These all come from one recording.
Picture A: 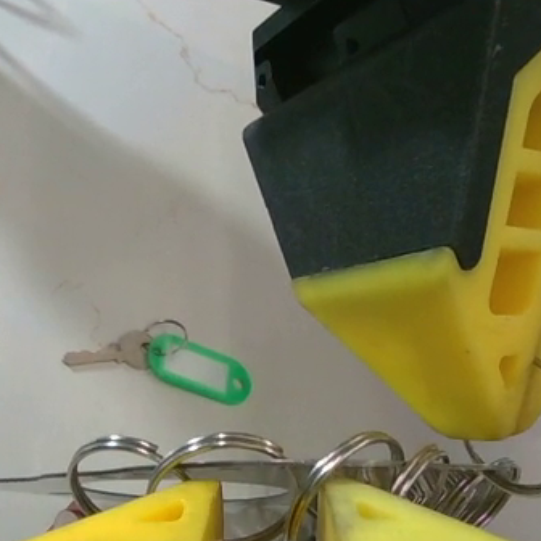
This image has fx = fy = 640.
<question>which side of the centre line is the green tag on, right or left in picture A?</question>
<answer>left</answer>
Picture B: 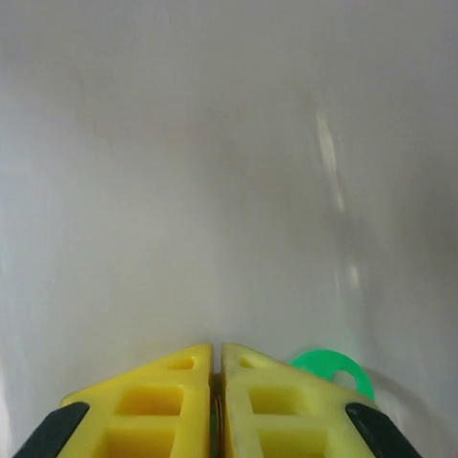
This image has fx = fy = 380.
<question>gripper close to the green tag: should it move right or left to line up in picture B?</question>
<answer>right</answer>
